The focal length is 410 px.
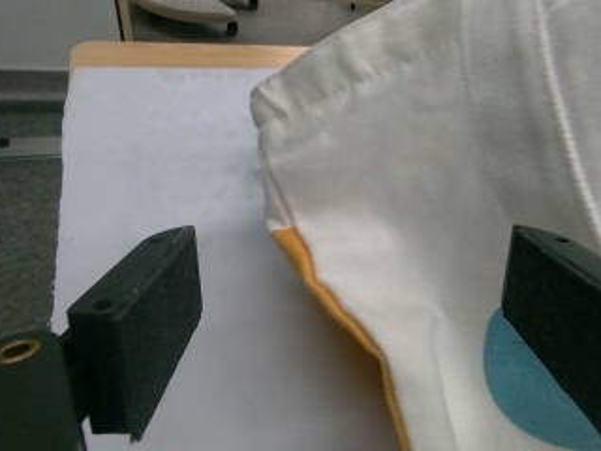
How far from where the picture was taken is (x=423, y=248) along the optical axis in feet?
0.597

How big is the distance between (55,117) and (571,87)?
4.655 ft

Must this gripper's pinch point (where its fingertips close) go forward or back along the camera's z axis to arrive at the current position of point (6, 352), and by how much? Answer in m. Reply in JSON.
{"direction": "back", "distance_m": 0.050}

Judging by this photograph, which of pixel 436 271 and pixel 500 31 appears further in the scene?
pixel 436 271

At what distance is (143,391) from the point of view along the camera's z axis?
72 mm

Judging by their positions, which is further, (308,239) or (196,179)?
(196,179)

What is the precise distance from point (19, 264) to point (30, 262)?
0.022m

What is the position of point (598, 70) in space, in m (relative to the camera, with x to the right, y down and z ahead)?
(0.107, -0.056, 0.143)

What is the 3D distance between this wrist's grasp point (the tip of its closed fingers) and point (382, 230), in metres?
0.079

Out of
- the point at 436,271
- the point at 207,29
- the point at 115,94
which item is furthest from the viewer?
the point at 207,29

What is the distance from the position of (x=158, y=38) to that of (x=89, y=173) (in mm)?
1650

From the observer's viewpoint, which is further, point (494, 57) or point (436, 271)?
point (436, 271)

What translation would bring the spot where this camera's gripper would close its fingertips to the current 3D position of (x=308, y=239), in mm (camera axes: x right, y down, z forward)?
(-8, -1, 78)

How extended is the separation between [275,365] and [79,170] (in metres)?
0.190

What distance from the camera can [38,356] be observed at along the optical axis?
0.061 metres

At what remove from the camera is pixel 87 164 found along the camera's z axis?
0.285m

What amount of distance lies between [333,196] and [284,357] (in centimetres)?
8.8

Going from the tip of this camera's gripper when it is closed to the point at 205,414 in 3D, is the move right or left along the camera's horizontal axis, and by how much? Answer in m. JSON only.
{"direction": "left", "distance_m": 0.056}

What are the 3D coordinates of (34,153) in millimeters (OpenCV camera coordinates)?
(-734, -200, 1138)

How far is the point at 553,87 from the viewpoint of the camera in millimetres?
145

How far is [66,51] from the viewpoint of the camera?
1.269 m

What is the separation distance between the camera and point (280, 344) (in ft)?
0.708

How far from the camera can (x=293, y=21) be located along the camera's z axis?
203.7 cm

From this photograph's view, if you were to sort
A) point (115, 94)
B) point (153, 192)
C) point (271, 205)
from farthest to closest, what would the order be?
point (115, 94), point (153, 192), point (271, 205)

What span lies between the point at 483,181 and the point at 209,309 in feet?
0.499

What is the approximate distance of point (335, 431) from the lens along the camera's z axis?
190 millimetres

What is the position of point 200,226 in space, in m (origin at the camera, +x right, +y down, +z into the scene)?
(-0.064, 0.001, 0.263)
